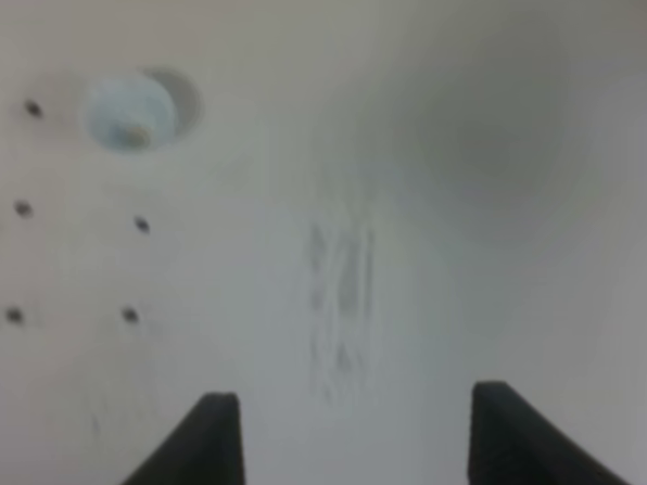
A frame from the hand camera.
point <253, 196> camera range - 461 millimeters
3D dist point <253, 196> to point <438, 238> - 135 millimeters
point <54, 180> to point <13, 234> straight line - 45 millimeters
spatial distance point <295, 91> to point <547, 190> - 199 millimeters
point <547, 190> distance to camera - 487 millimeters
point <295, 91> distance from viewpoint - 482 millimeters
